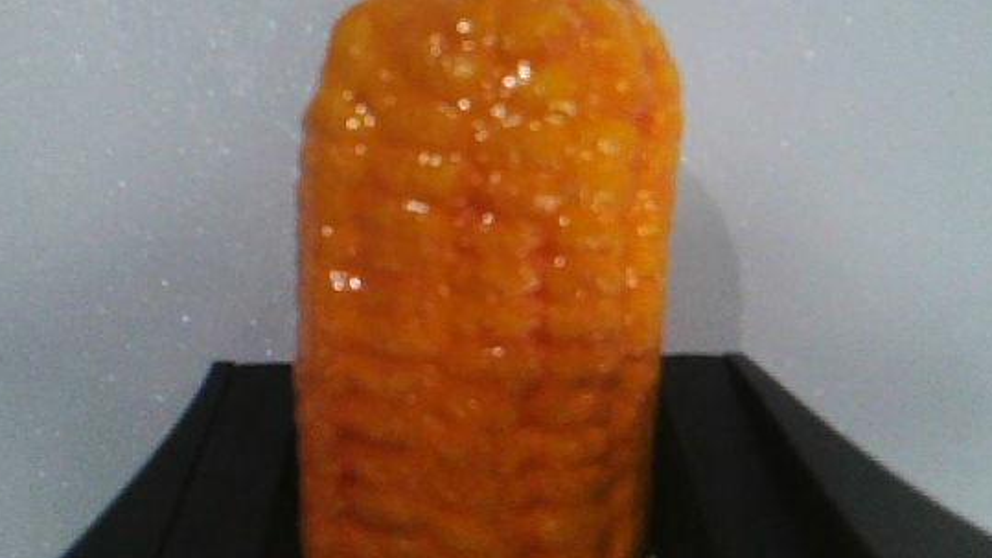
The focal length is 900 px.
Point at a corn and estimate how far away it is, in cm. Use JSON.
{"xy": [494, 120], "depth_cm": 8.9}
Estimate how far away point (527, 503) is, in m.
0.09
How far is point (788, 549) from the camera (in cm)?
8.2
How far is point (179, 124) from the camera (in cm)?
14.1
